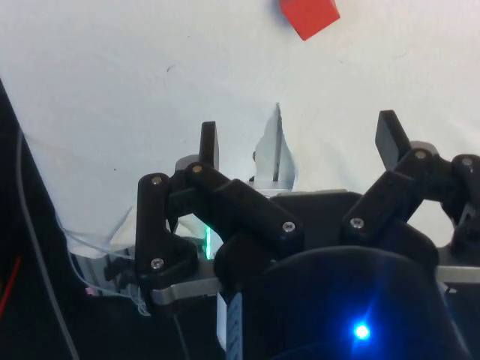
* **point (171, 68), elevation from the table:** 0.0 cm
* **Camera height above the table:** 54.1 cm
